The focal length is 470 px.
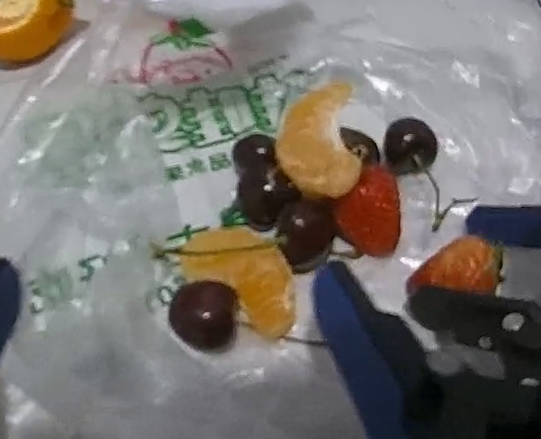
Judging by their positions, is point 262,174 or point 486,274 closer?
point 486,274

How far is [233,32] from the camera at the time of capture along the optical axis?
0.738 ft

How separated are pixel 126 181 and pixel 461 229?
6.56 inches

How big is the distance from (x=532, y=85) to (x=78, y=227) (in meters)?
0.26

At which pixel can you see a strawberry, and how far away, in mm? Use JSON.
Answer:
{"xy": [371, 210], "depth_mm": 194}

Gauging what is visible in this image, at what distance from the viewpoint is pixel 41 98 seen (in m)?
0.19

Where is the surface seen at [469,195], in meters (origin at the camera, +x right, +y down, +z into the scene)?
(0.102, -0.009, 0.225)

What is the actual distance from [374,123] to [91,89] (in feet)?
0.51

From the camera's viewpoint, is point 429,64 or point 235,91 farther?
point 235,91

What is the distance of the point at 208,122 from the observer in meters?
0.27

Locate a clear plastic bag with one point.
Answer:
(435, 18)

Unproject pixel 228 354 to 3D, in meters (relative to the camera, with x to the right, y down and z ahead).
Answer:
(-0.015, 0.053, 0.180)

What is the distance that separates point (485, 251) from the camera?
0.17m

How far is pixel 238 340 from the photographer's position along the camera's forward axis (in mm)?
184

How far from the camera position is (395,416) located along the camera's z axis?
0.260 ft

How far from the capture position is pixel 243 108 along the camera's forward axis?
270 millimetres

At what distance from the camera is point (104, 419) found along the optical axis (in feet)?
0.52

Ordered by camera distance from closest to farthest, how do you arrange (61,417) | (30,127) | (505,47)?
(61,417) → (30,127) → (505,47)

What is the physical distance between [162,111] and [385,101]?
0.428 feet
